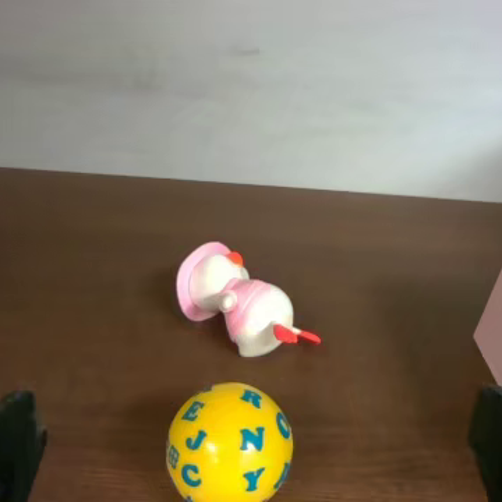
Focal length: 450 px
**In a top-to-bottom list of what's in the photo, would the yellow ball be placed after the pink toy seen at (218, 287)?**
yes

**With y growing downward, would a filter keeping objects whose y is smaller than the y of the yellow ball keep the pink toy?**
yes

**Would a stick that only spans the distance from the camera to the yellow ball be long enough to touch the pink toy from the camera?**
no

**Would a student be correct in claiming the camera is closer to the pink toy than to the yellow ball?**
no

